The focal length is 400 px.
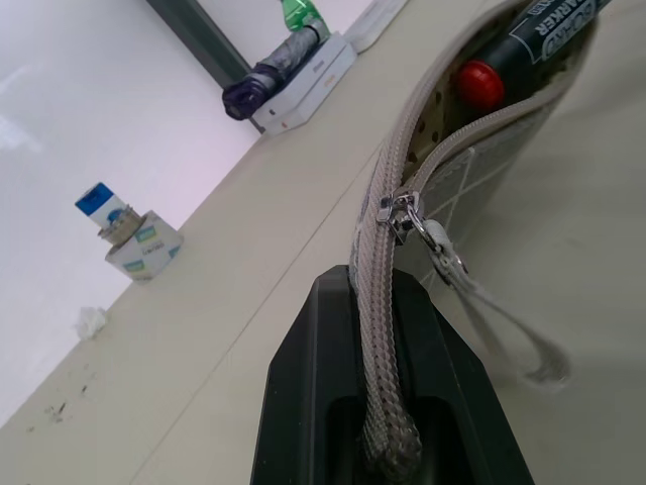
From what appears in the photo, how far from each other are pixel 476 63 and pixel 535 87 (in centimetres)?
2.5

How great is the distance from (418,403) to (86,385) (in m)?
0.476

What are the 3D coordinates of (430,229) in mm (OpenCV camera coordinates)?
(20, -3, 75)

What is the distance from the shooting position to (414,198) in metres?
0.077

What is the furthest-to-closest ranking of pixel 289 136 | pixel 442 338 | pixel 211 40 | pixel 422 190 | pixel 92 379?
pixel 211 40 → pixel 289 136 → pixel 92 379 → pixel 422 190 → pixel 442 338

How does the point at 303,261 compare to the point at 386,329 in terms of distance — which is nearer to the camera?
the point at 386,329

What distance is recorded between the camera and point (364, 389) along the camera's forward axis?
6.1cm

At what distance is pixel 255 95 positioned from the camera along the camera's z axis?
1.790ft

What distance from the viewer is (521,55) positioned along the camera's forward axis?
0.403 ft

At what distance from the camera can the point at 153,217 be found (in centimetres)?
52.8

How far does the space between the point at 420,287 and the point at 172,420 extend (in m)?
0.264

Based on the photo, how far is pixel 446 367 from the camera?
6.1cm

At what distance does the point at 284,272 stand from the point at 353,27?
0.537 metres

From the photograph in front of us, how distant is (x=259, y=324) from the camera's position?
28.9 cm

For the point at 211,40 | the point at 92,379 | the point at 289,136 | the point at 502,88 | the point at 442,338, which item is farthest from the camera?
the point at 211,40

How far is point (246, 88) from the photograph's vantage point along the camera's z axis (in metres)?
0.543

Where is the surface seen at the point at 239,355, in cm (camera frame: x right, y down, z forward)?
(-5.8, 7.7, 27.9)

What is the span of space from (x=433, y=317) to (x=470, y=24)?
0.106 meters

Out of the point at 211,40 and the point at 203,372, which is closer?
the point at 203,372

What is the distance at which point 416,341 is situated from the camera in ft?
0.213

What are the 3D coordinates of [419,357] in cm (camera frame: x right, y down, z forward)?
(1.5, 1.8, 6.2)

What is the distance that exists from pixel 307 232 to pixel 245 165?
33.5 centimetres

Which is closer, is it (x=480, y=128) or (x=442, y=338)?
(x=442, y=338)
